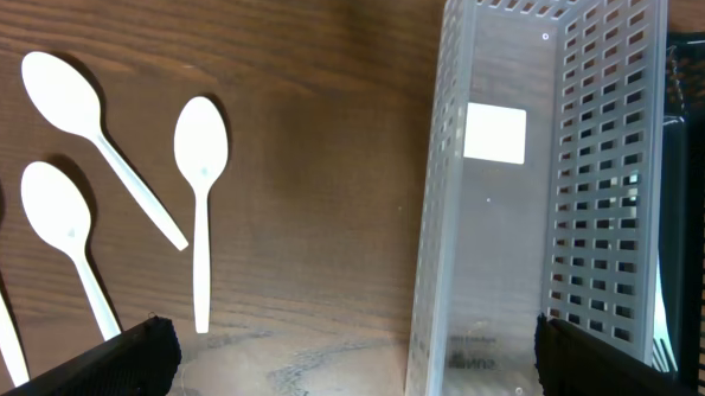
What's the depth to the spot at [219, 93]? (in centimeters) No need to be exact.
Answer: 29 centimeters.
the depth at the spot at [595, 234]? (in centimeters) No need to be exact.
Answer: 26 centimeters.
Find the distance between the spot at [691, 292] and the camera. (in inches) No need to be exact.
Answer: 12 inches.
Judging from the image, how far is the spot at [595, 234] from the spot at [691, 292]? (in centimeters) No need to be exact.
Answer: 12 centimeters.
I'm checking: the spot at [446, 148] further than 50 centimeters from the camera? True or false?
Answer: False.
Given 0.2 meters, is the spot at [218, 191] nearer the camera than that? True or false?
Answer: False.
